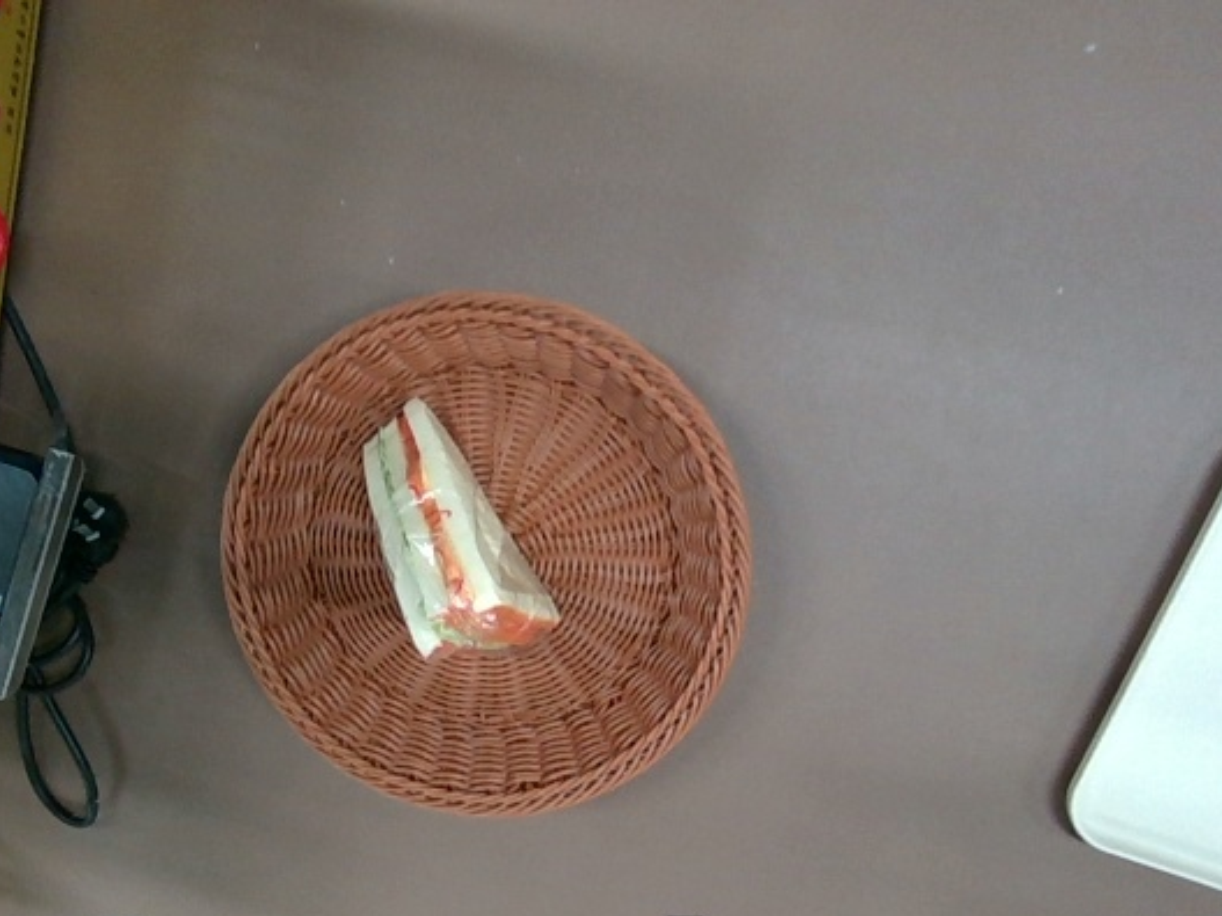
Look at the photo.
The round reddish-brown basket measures twenty-nine centimetres across.
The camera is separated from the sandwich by forty-five centimetres.
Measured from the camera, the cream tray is fifty-three centimetres away.
